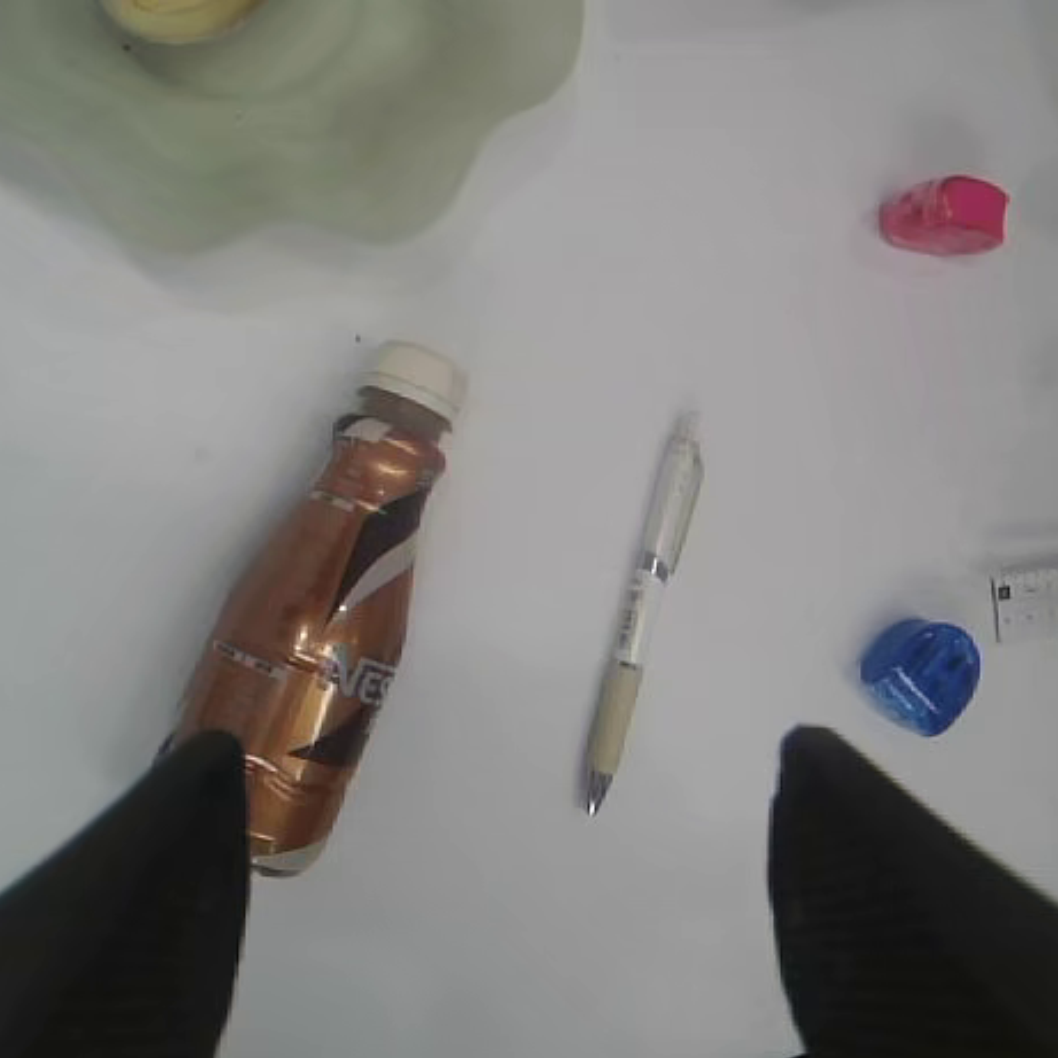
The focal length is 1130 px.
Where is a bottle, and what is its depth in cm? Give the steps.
Location: (297, 666)
Endpoints: (247, 570), (404, 635)
Size in the image = √((404 − 247)² + (635 − 570)²) = 170 px
Physical size ≈ 5.2 cm
Distance from the camera = focal length × physical size ÷ size in the image = 1130 × 5.2 ÷ 170 = 34.6 cm
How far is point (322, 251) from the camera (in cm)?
38.5
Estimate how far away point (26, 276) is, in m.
0.36
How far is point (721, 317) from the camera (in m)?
0.42
